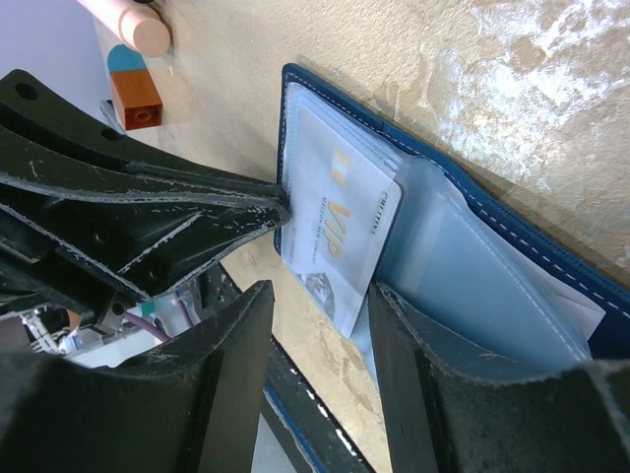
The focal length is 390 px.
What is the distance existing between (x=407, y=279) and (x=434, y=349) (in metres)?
0.049

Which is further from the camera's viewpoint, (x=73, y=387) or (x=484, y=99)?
(x=484, y=99)

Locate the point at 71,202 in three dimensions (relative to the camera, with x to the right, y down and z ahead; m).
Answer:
(-0.102, -0.016, 0.156)

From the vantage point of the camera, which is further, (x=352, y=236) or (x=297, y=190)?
(x=297, y=190)

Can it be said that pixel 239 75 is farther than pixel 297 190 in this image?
Yes

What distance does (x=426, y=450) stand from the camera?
7.1 cm

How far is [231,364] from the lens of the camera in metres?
0.087

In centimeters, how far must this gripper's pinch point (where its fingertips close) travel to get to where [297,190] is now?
4.2

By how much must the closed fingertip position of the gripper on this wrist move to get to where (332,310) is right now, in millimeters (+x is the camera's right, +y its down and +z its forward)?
(6, 12, 20)

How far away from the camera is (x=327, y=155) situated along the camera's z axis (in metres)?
0.136

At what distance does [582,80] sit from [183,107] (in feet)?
0.898

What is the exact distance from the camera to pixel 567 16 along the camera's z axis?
0.077 m

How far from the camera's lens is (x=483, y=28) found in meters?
0.091

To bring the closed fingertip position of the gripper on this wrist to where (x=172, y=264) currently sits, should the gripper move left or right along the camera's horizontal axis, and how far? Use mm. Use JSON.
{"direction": "left", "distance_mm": 71}

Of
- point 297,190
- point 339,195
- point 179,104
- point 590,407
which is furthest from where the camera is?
point 179,104

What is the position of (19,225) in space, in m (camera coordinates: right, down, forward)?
(-0.116, -0.007, 0.146)

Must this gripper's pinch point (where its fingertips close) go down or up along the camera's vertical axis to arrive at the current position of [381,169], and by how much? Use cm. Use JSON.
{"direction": "up", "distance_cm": 3.9}

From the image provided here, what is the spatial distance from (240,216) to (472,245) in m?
0.099

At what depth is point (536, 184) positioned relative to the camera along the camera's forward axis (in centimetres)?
9.2

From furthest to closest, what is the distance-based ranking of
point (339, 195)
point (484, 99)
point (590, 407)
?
point (339, 195)
point (484, 99)
point (590, 407)

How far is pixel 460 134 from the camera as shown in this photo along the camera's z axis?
0.346ft

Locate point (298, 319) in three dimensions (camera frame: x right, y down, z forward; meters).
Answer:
(-0.015, 0.047, 0.235)

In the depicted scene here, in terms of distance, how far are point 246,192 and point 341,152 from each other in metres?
0.053

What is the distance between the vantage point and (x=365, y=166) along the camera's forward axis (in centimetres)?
11.9

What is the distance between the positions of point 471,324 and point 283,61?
0.422ft

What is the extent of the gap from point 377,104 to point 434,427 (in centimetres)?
9.8

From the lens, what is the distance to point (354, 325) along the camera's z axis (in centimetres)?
15.9
